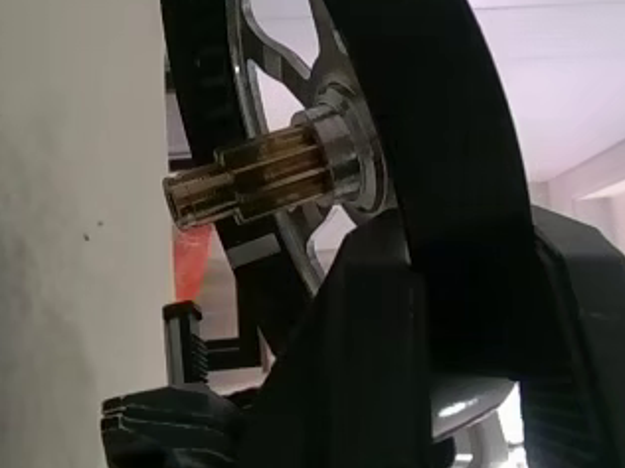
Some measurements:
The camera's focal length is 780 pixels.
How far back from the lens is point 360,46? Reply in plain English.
From the viewpoint of this photo, point 360,46 is 83 millimeters away.

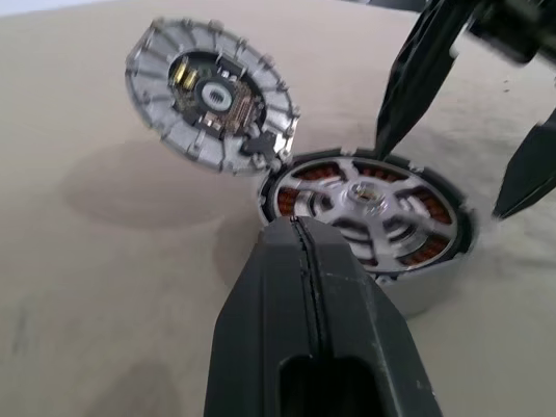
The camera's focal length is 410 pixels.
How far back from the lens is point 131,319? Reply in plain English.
From the viewpoint of this photo, point 131,319 is 140 millimeters away.

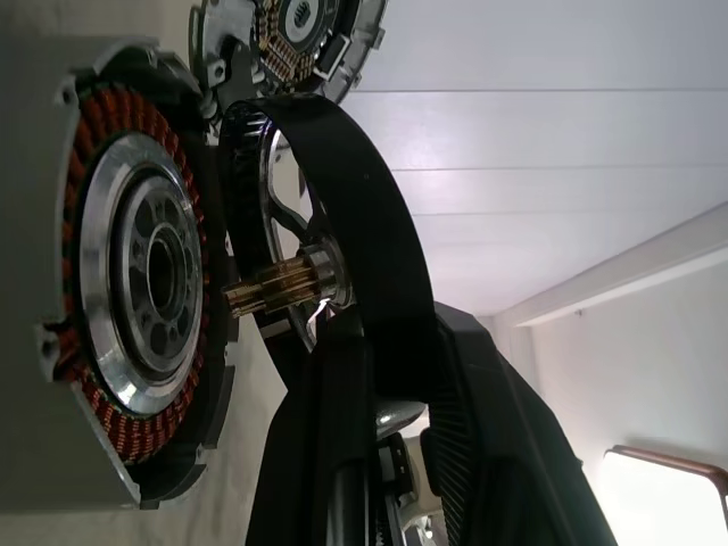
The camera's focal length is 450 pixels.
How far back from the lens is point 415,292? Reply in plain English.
From the viewpoint of this photo, point 415,292 is 81 millimeters away.

